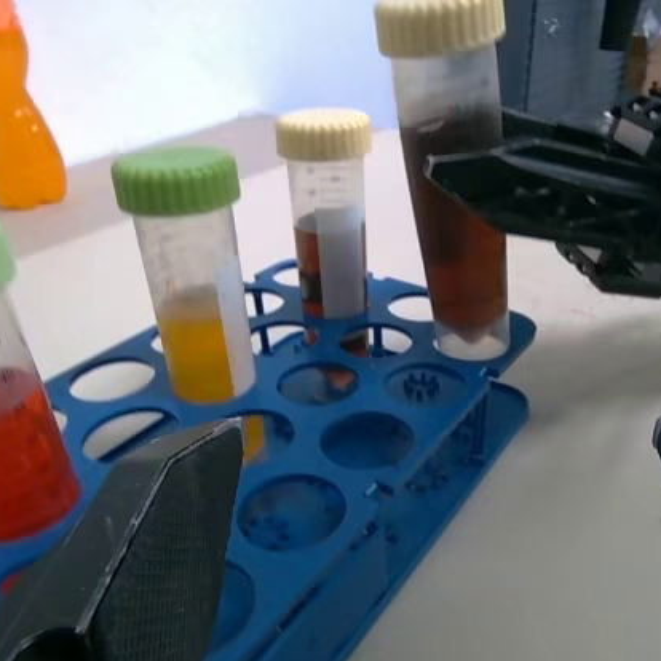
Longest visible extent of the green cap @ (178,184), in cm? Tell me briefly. around 3.4 cm
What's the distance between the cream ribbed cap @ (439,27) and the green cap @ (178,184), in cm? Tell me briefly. approx 8.7 cm
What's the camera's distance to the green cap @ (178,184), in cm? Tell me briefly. Roughly 17.2 cm from the viewpoint.
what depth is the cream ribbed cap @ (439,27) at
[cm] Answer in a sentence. I'd say 17.9 cm.
